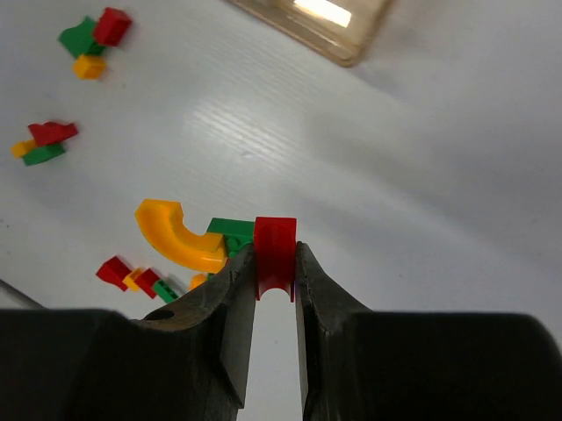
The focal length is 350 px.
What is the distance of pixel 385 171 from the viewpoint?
22.9cm

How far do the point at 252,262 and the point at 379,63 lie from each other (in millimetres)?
153

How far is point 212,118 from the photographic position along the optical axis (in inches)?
9.83

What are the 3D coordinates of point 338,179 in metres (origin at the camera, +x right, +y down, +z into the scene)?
(0.035, -0.020, 0.239)

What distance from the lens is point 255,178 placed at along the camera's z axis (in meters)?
0.26

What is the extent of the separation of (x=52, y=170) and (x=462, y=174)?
0.34 meters

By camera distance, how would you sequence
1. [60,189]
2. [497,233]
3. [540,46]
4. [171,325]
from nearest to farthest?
[171,325]
[540,46]
[497,233]
[60,189]

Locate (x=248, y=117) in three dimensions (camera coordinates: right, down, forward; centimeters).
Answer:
(-2.7, -6.4, 24.1)

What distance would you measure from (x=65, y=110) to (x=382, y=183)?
261mm

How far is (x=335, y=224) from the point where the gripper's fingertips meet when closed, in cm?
11.0

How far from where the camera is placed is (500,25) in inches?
7.28

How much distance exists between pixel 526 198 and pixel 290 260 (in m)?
0.17

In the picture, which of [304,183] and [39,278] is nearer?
[304,183]

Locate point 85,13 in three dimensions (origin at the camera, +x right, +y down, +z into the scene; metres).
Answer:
(-0.148, -0.142, 0.248)

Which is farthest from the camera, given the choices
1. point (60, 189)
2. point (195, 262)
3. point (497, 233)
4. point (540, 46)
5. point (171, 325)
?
point (60, 189)

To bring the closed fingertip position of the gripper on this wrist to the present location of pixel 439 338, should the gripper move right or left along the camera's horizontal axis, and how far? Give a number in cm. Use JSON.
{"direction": "right", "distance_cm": 2.0}

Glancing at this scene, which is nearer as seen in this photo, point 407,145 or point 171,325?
point 171,325

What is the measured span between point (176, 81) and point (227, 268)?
0.19 m

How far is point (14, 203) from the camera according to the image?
0.34 meters

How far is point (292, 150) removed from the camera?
0.791 ft

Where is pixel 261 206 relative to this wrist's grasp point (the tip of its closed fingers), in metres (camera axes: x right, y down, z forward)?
(-0.015, -0.020, 0.114)

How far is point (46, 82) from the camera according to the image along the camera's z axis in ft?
0.91

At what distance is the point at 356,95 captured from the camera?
217mm

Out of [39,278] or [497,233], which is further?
[39,278]

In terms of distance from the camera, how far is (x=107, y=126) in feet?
0.91

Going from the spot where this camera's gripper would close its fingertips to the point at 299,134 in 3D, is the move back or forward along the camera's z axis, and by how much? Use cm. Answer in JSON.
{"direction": "forward", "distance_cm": 8.7}

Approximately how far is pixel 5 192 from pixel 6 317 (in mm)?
394
